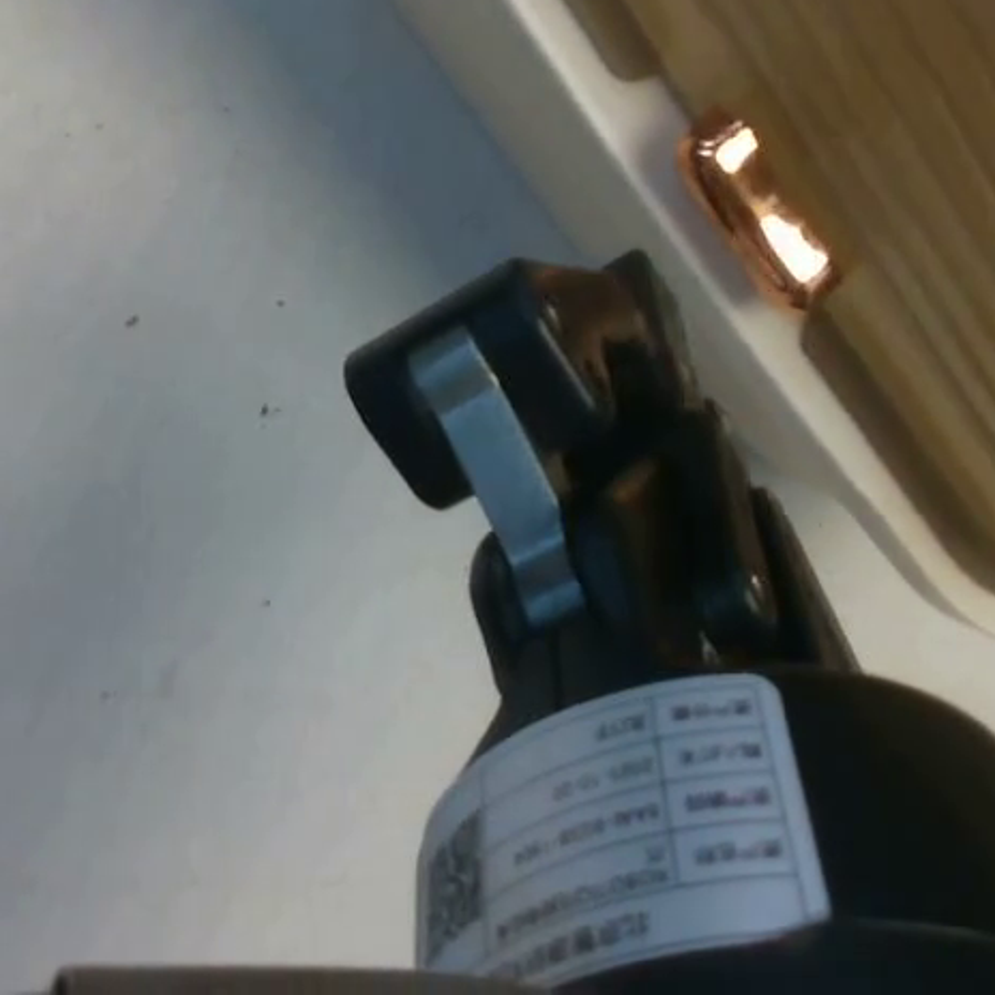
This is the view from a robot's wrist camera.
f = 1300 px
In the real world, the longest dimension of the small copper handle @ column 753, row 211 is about 4.1cm.
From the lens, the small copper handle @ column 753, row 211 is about 24.0cm away.
